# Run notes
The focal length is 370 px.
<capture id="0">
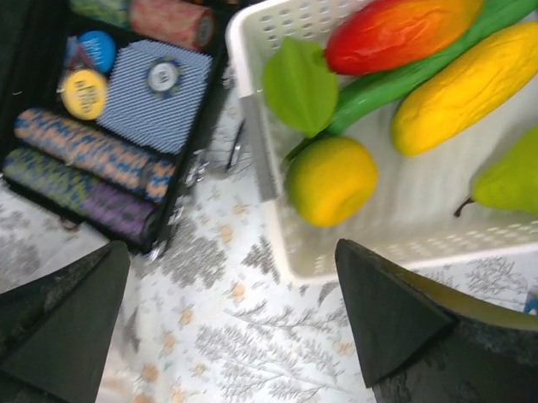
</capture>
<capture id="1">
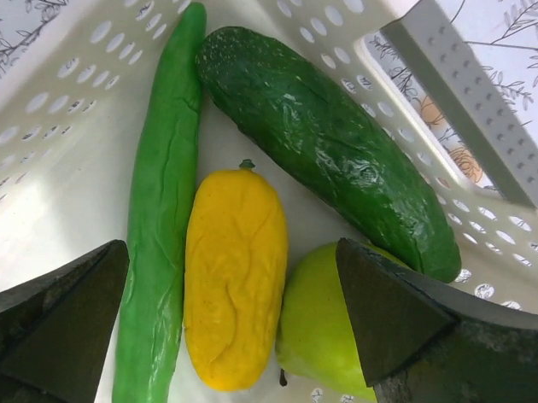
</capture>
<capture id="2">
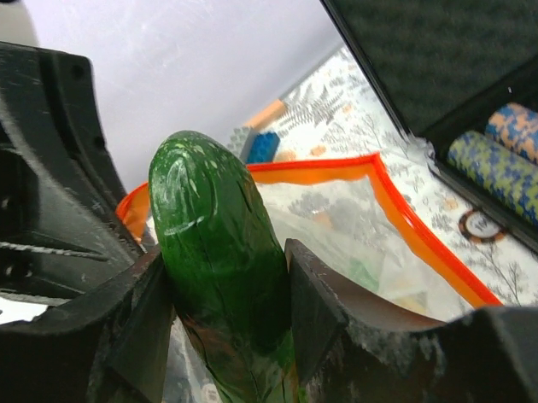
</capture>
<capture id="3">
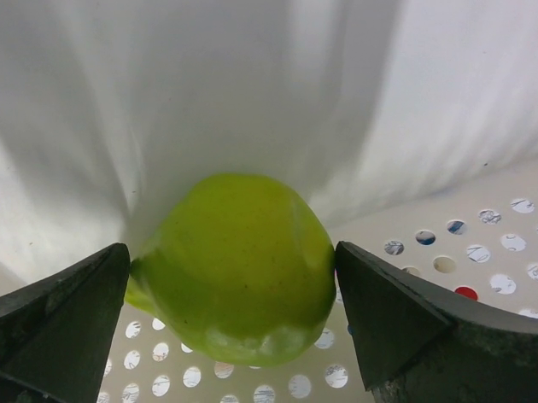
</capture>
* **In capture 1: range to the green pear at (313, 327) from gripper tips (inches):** 2.1
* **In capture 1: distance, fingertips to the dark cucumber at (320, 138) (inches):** 2.3
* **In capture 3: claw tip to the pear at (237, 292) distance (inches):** 1.3
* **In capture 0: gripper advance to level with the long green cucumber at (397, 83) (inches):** 7.1
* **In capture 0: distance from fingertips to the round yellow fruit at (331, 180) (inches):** 5.7
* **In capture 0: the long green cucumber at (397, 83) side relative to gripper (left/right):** right
